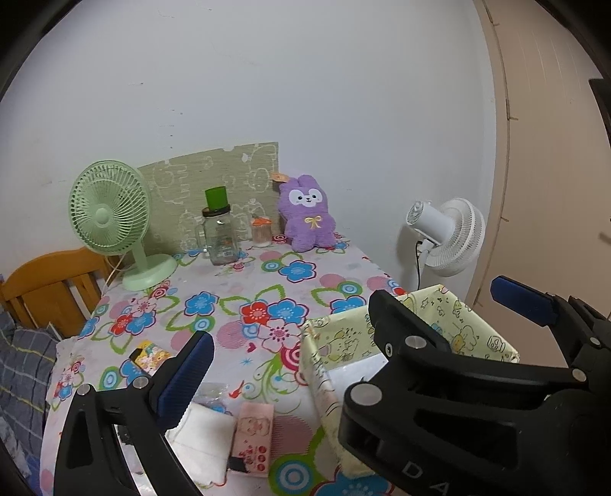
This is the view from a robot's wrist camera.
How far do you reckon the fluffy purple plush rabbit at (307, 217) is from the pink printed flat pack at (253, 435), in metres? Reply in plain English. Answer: Between the fluffy purple plush rabbit at (307, 217) and the pink printed flat pack at (253, 435), the distance is 0.494m.
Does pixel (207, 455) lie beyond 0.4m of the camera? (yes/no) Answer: no
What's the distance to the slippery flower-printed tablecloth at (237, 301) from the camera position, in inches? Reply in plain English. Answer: The camera sees the slippery flower-printed tablecloth at (237, 301) at a depth of 16.9in.
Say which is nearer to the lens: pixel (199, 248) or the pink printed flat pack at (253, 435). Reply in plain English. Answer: Between pixel (199, 248) and the pink printed flat pack at (253, 435), the one that comes first in depth is the pink printed flat pack at (253, 435).
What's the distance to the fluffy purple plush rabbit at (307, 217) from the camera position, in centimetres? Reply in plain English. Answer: The fluffy purple plush rabbit at (307, 217) sits 58.4cm from the camera.
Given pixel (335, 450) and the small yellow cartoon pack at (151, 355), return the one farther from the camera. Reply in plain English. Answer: Ranking pixel (335, 450) and the small yellow cartoon pack at (151, 355) by depth, the farther comes out as the small yellow cartoon pack at (151, 355).
